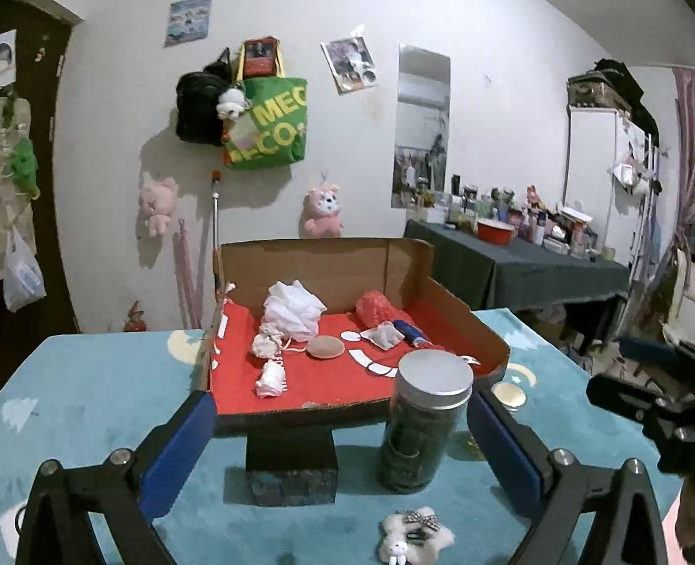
<question>Give me the range from the camera to the spot at (100, 296). [feet]</question>
<answer>3.9 ft</answer>
<question>Give me the range from the camera to the spot at (411, 188). [feet]</question>
<answer>4.7 ft</answer>
<question>Give me the range from the camera to the spot at (127, 401). [feet]</question>
<answer>0.9 ft</answer>
<question>Give me the range from the camera to the spot at (310, 513). [feet]</question>
<answer>0.7 ft</answer>
<question>Give me the range from the camera to the spot at (403, 216). [feet]</question>
<answer>4.8 ft</answer>
<question>Give me the range from the camera to the spot at (469, 168). [feet]</question>
<answer>4.8 ft</answer>
